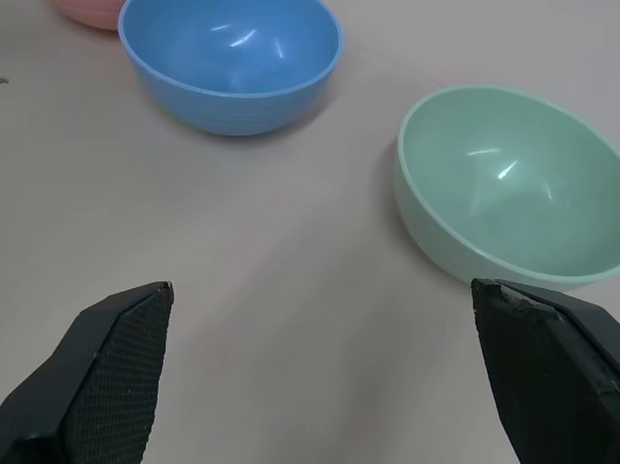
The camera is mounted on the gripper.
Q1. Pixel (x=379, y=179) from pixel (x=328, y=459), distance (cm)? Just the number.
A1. 17.0

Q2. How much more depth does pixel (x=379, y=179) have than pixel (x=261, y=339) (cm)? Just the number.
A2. 7.2

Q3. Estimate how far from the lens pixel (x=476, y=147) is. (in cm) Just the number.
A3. 29.4

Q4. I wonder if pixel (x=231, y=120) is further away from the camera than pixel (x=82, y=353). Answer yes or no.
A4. Yes

